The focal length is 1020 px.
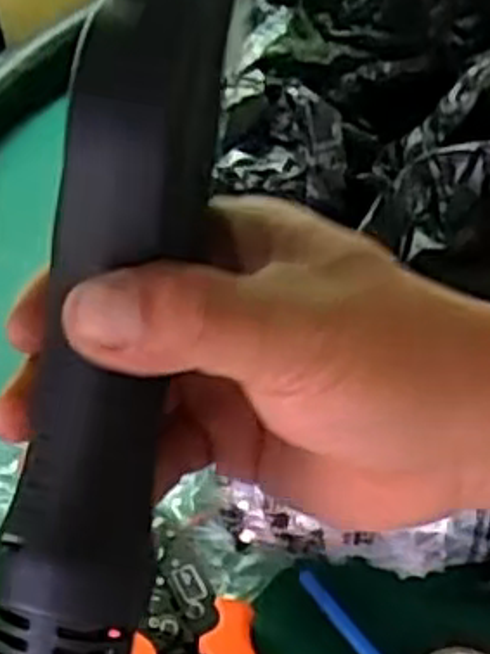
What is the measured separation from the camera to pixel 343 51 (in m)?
0.665

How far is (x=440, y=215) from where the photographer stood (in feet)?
2.078

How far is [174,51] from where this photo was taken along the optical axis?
0.839 feet

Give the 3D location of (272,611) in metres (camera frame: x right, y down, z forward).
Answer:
(0.016, 0.152, 0.534)

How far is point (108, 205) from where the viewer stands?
246mm

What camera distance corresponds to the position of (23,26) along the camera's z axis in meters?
0.870

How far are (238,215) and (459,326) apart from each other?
0.212 ft

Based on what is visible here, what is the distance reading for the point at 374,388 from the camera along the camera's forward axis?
251 millimetres

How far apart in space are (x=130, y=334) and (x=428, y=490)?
0.097 m

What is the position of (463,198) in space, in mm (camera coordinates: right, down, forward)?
(125, -72, 634)

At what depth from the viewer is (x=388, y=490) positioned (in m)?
0.278

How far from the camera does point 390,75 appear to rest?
2.238 feet

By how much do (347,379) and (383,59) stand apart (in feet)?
1.541

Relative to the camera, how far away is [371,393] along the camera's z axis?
251 mm

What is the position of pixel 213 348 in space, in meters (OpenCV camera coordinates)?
(-0.007, 0.005, 0.239)
